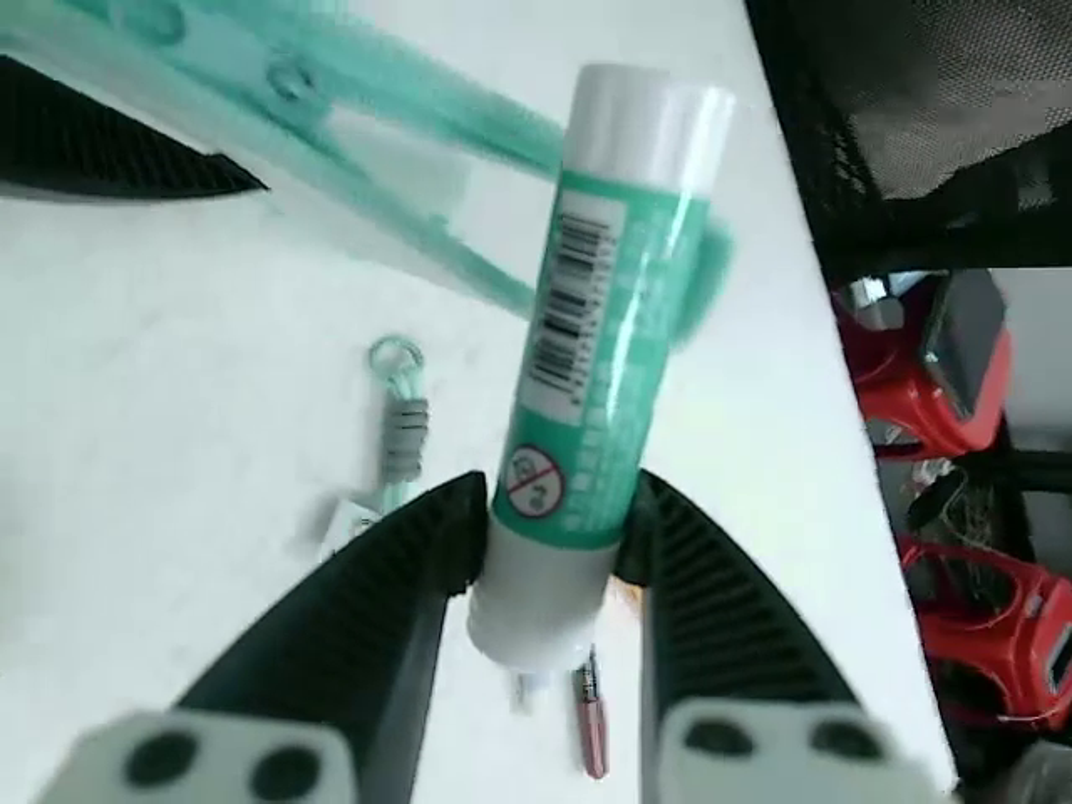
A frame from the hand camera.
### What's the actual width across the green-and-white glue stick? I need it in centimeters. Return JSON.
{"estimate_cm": 2.1}

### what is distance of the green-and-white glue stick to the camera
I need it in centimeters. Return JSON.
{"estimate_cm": 11.0}

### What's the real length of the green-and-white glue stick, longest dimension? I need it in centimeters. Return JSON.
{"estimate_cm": 9.9}

